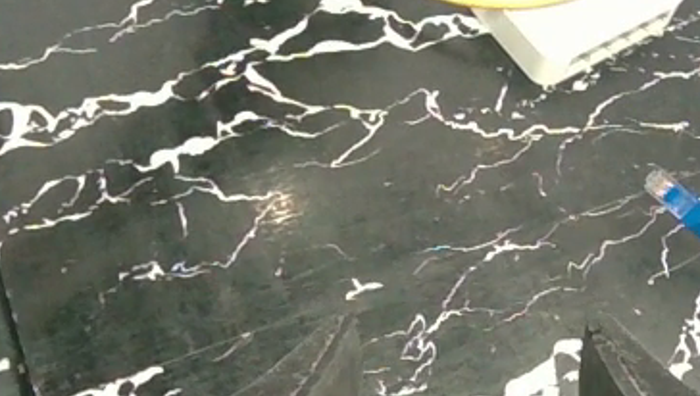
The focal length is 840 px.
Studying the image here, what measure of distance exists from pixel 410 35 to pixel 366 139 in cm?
6.9

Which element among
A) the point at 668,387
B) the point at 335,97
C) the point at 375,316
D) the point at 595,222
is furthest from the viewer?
the point at 335,97

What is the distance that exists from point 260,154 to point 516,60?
140mm

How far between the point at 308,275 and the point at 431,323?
0.186 ft

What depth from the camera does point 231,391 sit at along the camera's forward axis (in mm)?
338

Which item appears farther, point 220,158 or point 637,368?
point 220,158

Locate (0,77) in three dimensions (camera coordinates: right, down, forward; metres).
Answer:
(-0.154, -0.054, 0.404)

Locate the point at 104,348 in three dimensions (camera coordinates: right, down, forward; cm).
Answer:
(-9.4, 6.0, 34.4)

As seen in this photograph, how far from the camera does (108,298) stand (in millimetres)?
355

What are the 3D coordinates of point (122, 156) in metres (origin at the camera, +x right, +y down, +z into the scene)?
(-0.098, -0.018, 0.388)

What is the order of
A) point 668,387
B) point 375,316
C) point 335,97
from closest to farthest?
point 668,387 < point 375,316 < point 335,97

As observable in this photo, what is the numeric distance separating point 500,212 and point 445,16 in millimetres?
120

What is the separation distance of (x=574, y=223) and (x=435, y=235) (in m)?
0.067

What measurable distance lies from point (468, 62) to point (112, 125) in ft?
0.569

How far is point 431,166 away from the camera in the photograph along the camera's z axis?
39.6 centimetres

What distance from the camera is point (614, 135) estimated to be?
0.411m

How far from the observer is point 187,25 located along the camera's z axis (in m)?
0.427

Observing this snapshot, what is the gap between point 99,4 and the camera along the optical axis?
1.409 ft

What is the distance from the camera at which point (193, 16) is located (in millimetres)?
430

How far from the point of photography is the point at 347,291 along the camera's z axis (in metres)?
0.362

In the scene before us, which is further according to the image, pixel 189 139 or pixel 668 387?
pixel 189 139

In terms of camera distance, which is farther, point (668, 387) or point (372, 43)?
point (372, 43)

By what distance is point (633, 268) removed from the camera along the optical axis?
37.5cm
